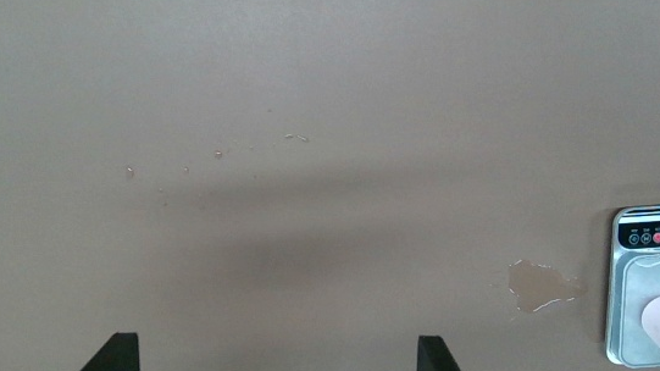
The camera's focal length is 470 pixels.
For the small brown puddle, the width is 7 cm.
